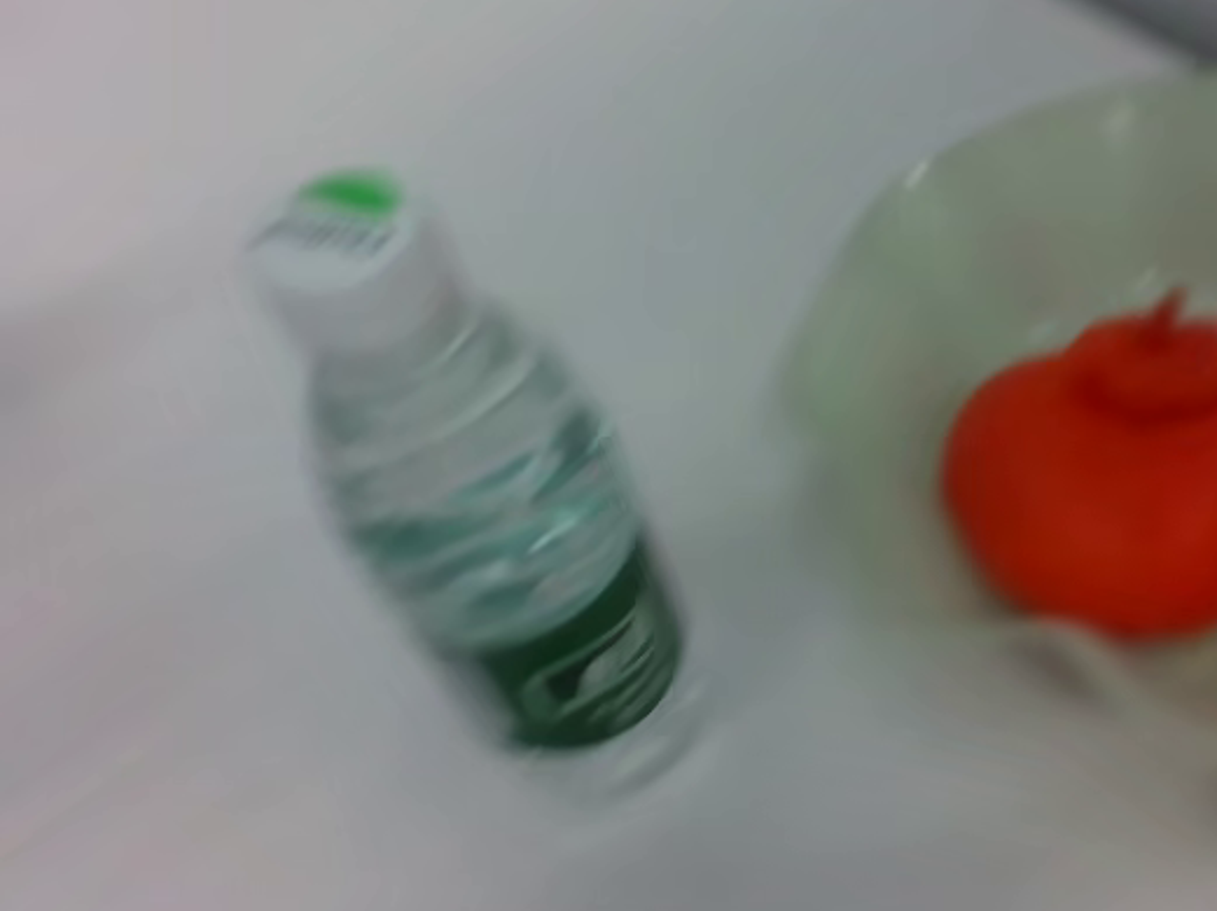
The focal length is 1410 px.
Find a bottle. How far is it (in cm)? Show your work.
Location: (480, 515)
Endpoints: (363, 566), (590, 397)
Size in pixels = √((590 - 363)² + (566 - 397)²) = 283 px
Real size ≈ 5.7 cm
Depth = focal length · real size / size in pixels = 1410 · 5.7 / 283 = 28.4 cm
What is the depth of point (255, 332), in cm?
49.4
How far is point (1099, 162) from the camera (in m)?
0.417
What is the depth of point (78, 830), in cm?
37.6
